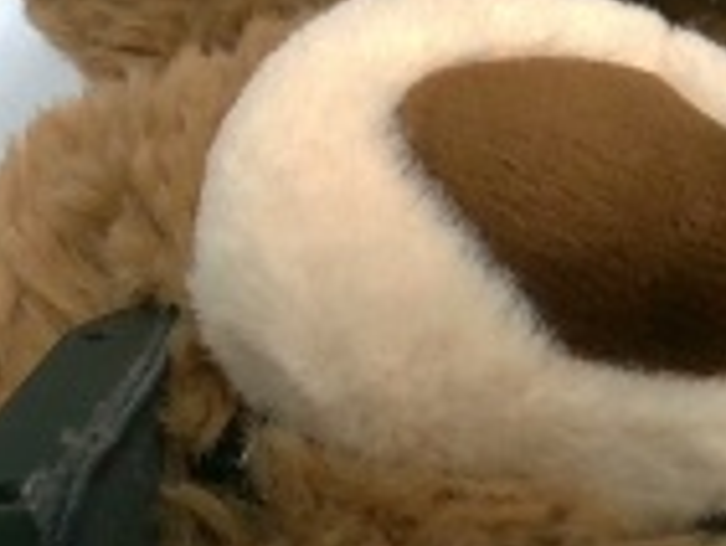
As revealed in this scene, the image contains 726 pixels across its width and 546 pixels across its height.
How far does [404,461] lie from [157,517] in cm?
2.0

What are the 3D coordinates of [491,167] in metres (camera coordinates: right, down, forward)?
(0.009, -0.007, 0.077)

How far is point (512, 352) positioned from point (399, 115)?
0.061ft

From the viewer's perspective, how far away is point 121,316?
0.302ft

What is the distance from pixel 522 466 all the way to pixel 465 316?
11 mm

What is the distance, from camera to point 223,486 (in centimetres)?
8.3

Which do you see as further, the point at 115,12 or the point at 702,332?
the point at 115,12

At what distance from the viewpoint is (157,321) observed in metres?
0.089

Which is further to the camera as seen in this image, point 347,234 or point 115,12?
point 115,12

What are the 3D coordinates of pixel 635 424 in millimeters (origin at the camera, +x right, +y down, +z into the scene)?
(18, 10, 74)

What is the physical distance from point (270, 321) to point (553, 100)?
0.084 ft

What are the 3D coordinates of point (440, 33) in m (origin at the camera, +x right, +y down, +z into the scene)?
(0.006, -0.018, 0.083)

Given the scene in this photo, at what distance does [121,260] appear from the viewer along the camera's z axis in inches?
3.74

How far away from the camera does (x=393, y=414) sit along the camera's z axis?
0.252ft

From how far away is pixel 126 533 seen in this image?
77mm

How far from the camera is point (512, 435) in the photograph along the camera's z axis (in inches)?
2.97

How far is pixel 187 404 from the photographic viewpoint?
86mm

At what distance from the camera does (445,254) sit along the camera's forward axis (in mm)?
75

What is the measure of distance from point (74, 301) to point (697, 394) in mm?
52

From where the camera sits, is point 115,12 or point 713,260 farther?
point 115,12
